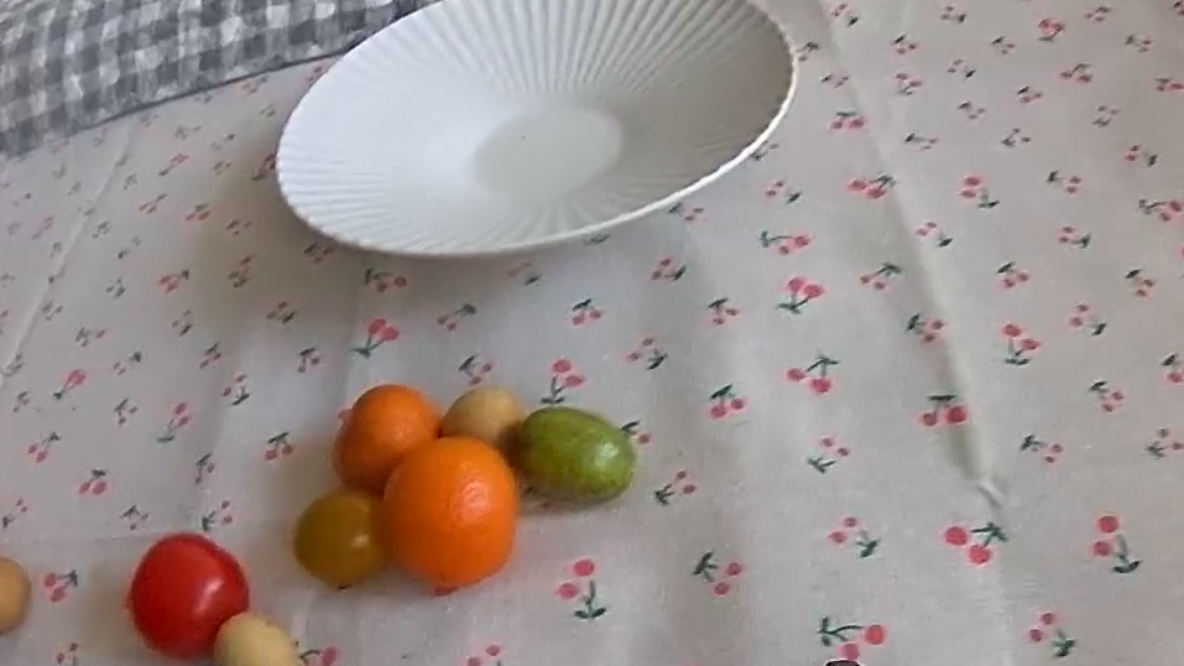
Prompt: If a visual-servo error is the red tomato at (191,588)'s pixel position minus the green fruit at (575,453)'s, does the x part of that error point left or right?
Response: Left

Prompt: Which way, rightward or leftward in the camera's view, must the yellow-green tomato at (334,544) be slid to knock into the green fruit at (575,453)?
Response: Rightward

